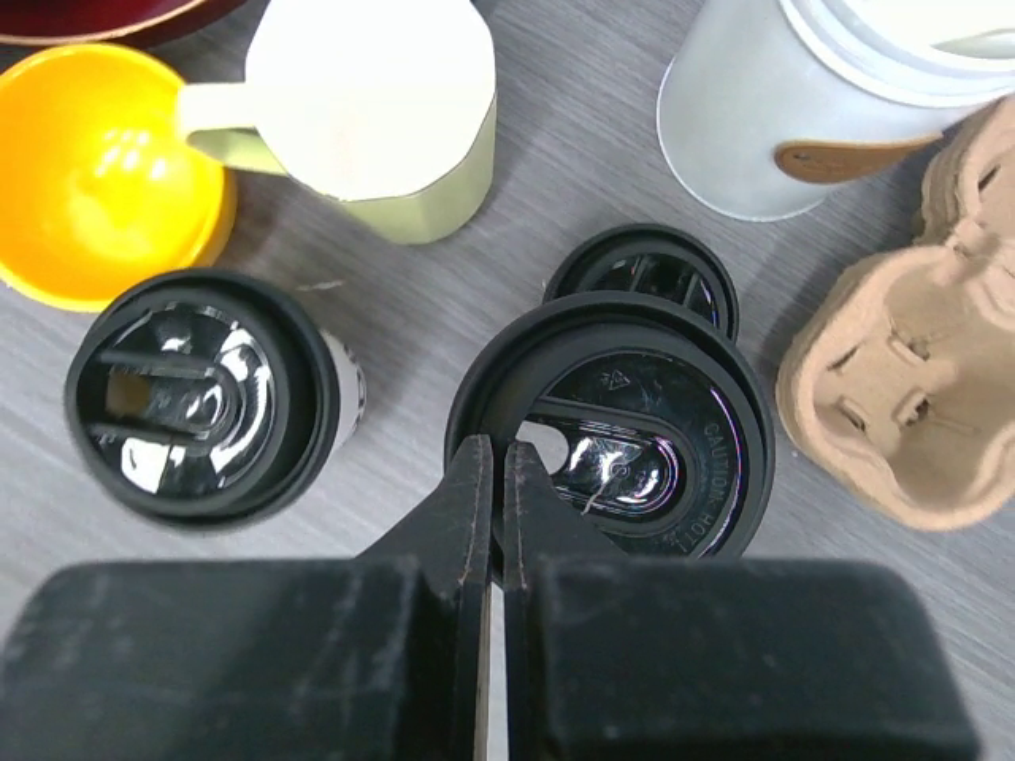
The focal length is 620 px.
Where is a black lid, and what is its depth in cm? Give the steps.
Location: (654, 260)
Opposite edges: (568, 257), (733, 289)
Apparent size = √((733 − 568)² + (289 − 257)²) = 168 px
Real size ≈ 7.4 cm
Depth = focal length × real size / apparent size = 620 × 7.4 / 168 = 27.3 cm
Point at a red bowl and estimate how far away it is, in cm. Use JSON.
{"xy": [51, 27], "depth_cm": 29.1}
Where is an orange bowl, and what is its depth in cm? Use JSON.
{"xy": [111, 205], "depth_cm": 29.0}
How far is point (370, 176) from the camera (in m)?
0.202
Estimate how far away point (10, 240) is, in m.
0.265
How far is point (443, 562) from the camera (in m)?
0.076
